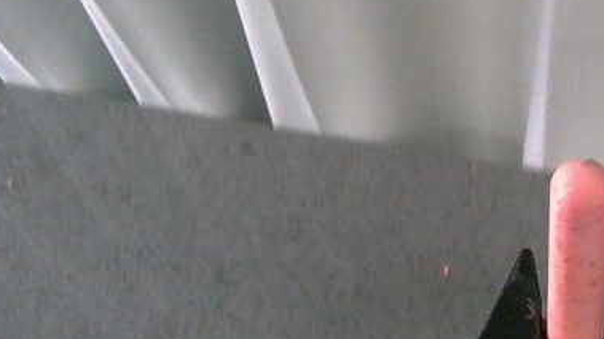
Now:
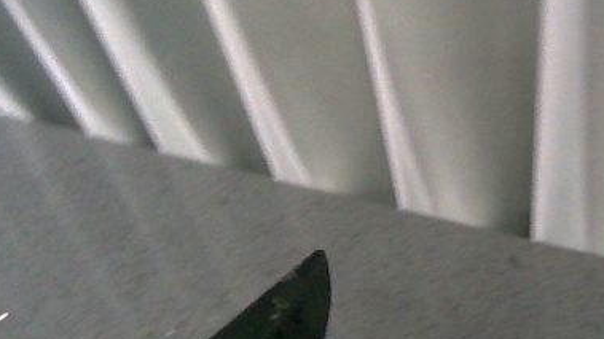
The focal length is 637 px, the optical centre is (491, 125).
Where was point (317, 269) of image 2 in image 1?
on the gripper
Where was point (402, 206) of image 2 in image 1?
[138, 101]
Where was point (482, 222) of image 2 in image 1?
[221, 112]
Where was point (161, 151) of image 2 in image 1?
out of view
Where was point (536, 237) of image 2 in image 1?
[272, 123]
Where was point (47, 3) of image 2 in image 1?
out of view
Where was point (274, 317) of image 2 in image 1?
on the gripper
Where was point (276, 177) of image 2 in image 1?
[2, 80]
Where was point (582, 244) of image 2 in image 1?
[314, 126]
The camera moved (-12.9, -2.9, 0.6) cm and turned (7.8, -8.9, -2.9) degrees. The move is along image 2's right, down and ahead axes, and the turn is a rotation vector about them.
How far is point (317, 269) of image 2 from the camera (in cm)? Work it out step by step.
In image 1: it moves with the camera, so can't triangulate
Depth by eye ≈ 9.5 cm
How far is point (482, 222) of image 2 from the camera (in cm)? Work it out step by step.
In image 1: (221, 112)
Lens distortion: small
Corrected for the turn = (221, 112) rotated by (-7.8, 8.9, 2.9) degrees = (329, 187)
Disparity in x = 329 − 482 = -153 px
Pixels from centre = 329 − 491 = -162 px
Depth = (focal length × move right − pixels from centre × move ahead) ÷ disparity = (637 × (-12.9) − (-162) × 0.6) ÷ (-153) = (-8217.3 − (-97.2)) ÷ (-153) = -8120.1 ÷ (-153) = 53.1 cm
